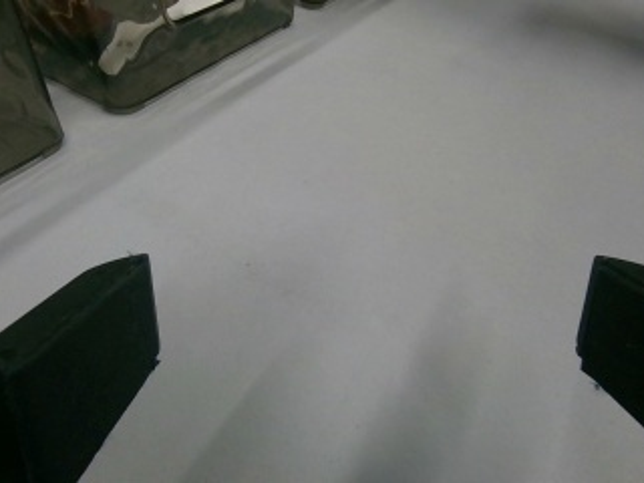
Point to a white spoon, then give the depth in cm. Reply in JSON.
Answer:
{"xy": [129, 45], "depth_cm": 19.0}

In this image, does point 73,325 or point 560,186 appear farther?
point 560,186

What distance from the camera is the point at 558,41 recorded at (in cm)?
34.7

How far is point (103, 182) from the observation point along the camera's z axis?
18.0 centimetres

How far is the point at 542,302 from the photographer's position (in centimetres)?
17.1

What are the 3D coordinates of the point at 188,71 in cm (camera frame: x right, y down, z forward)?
(-7.0, -8.9, 22.8)

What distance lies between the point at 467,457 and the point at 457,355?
33 mm

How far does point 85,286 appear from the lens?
7.0 centimetres

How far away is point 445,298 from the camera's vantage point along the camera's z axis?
0.544 feet

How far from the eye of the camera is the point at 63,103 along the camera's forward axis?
208 millimetres

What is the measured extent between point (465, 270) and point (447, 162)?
70 mm

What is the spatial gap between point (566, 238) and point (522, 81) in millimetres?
145

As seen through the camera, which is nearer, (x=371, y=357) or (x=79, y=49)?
(x=371, y=357)

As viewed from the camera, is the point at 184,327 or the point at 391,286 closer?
the point at 184,327

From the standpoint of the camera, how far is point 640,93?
305mm

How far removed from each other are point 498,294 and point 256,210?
0.103 meters

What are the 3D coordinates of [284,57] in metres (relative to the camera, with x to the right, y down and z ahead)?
(-0.023, -0.113, 0.267)

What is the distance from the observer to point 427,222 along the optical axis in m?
0.191
